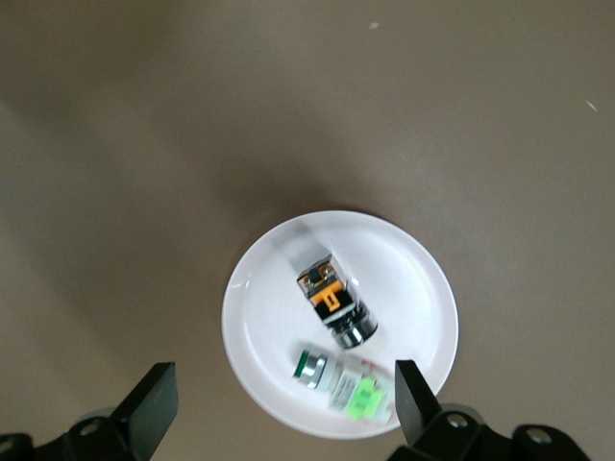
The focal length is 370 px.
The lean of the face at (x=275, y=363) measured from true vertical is 84 deg.
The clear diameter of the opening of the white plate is 172 mm.
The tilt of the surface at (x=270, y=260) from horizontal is 19 deg.
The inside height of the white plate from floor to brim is 11 mm.
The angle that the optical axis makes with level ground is 80 deg.
